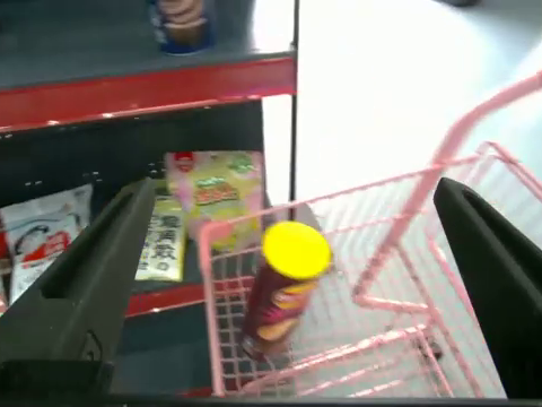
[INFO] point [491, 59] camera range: 237 centimeters
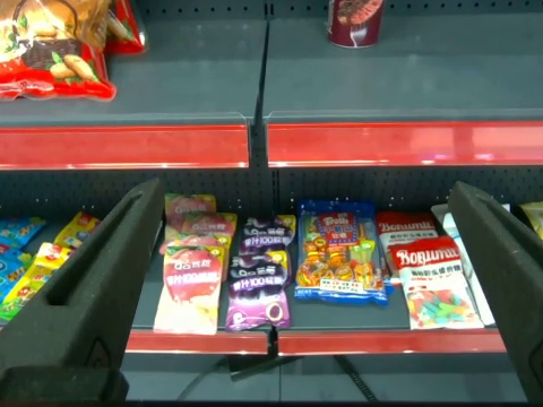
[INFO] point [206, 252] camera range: 71 centimeters
